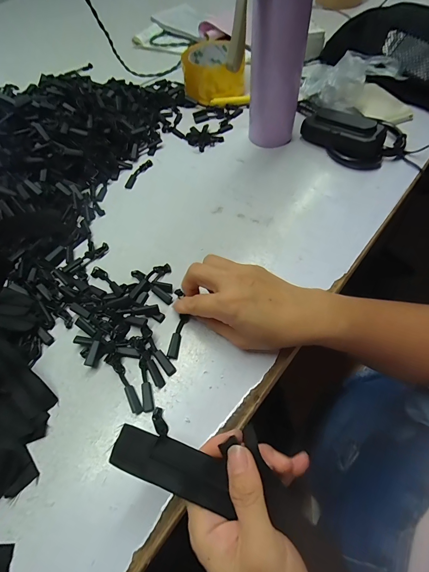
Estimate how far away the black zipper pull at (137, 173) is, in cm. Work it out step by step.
Edges: (150, 160), (125, 188)
Physical size ≈ 5.4 cm
Size in pixels = sqrt((150 - 125)^2 + (188 - 160)^2) = 38 px
Focal length ≈ 300 px
Distance from the camera = focal length * physical size / size in pixels = 300 * 5.4 / 38 = 42.6 cm
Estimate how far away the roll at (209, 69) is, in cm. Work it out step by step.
Edges: (210, 40), (210, 105)
Physical size ≈ 11.1 cm
Size in pixels = 105 - 40 = 65 px
Distance from the camera = focal length * physical size / size in pixels = 300 * 11.1 / 65 = 51.2 cm
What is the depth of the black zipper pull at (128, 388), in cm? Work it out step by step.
Edges: (109, 354), (141, 413)
Physical size ≈ 6.0 cm
Size in pixels = sqrt((141 - 109)^2 + (413 - 354)^2) = 67 px
Distance from the camera = focal length * physical size / size in pixels = 300 * 6.0 / 67 = 26.9 cm
